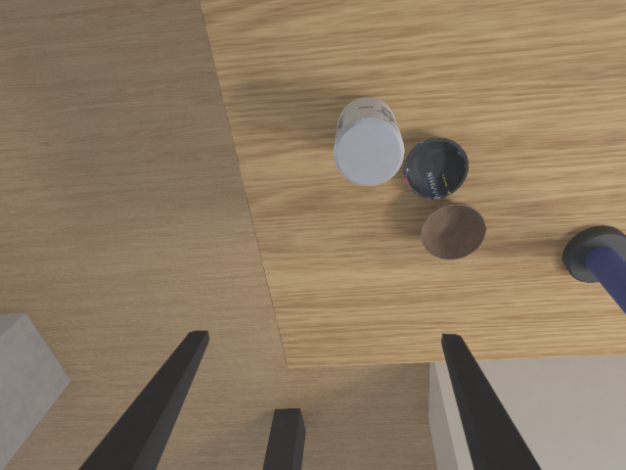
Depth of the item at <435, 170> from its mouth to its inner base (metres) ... 0.021
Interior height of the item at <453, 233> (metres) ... 0.039
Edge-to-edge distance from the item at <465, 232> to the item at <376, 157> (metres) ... 0.098
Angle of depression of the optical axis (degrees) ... 59
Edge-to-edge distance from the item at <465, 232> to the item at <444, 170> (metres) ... 0.008
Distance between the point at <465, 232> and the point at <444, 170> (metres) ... 0.099
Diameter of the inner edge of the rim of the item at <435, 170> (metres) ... 0.075
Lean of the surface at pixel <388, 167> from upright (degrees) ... 88
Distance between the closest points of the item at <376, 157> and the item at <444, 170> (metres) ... 0.024
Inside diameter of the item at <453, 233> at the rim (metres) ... 0.084
